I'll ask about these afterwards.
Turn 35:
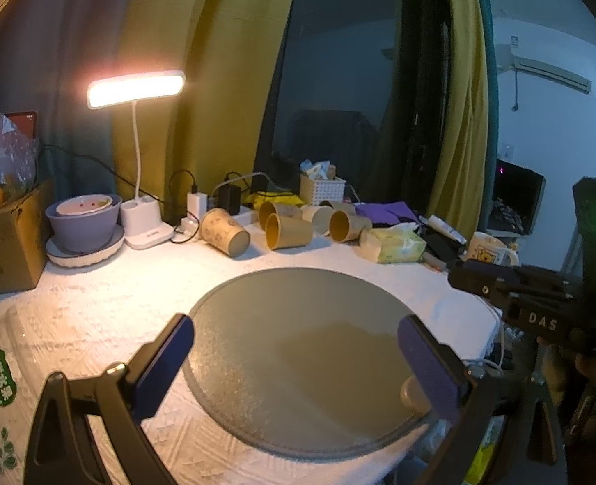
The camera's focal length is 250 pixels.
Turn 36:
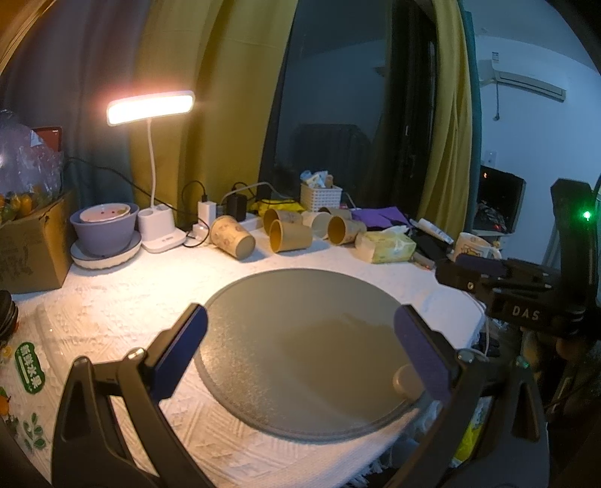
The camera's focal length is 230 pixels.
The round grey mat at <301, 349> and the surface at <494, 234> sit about 1.530 m from each other.
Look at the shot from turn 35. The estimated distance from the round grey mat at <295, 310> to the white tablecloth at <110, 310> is 0.255 m.
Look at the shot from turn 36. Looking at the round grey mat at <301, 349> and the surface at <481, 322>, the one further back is the surface at <481, 322>.
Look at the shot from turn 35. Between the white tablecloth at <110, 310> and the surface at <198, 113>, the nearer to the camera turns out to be the white tablecloth at <110, 310>.
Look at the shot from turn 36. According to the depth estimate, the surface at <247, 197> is 0.634 m from the camera.
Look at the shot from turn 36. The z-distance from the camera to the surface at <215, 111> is 0.454 m.
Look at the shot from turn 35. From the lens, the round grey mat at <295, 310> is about 0.329 m away.
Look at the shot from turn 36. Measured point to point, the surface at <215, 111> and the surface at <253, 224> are 0.313 m apart.
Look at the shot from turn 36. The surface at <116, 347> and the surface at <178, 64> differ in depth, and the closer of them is the surface at <116, 347>.
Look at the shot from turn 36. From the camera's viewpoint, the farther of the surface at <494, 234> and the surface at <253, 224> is the surface at <494, 234>.
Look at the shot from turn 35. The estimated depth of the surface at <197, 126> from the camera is 0.472 m.
